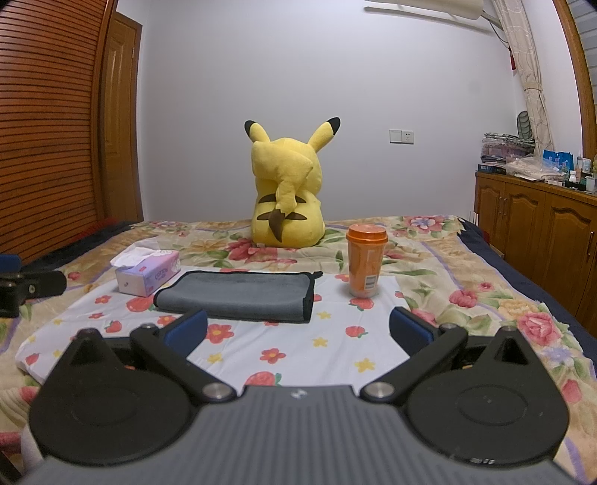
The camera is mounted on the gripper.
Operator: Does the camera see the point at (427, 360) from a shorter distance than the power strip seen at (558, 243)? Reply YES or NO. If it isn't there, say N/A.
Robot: N/A
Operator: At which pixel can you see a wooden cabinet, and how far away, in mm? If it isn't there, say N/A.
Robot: (537, 224), 1003 millimeters
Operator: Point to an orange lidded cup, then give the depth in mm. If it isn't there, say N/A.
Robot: (366, 261), 506 millimeters
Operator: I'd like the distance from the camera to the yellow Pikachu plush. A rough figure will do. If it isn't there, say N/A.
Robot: about 803 millimeters
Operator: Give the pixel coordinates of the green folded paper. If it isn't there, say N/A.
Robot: N/A
